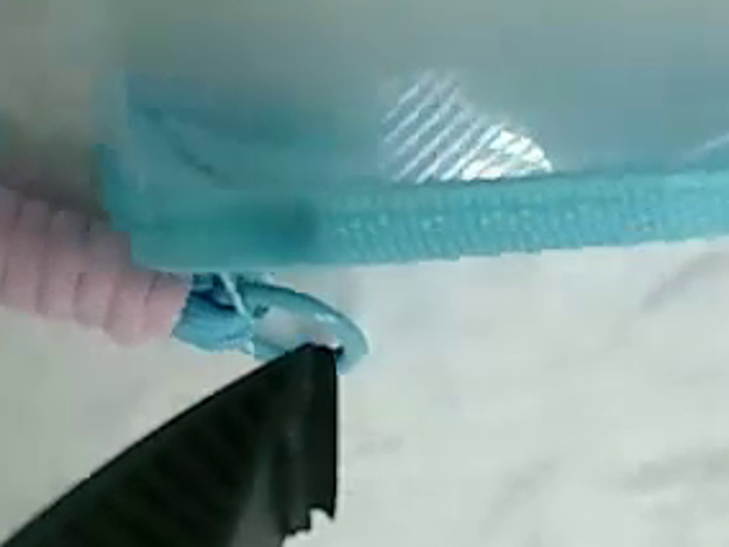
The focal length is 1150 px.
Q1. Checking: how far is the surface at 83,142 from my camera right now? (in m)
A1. Approximately 0.157 m.

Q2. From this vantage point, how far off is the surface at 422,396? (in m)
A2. Somewhere near 0.177 m.

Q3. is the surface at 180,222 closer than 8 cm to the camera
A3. no

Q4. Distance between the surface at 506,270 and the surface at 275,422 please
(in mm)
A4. Roughly 54 mm in a straight line.

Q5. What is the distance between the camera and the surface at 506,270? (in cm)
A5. Estimated at 16.5 cm.

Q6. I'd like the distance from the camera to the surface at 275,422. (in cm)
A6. It's roughly 12.3 cm from the lens.

